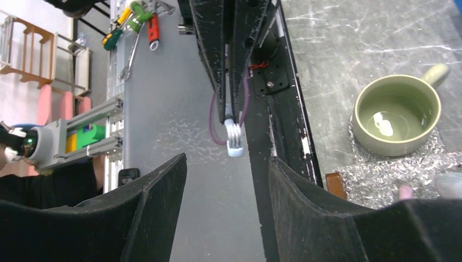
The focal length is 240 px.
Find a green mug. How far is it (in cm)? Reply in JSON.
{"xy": [396, 113], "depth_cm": 36.6}
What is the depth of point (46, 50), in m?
2.200
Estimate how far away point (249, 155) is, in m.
0.472
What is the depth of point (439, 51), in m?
0.360
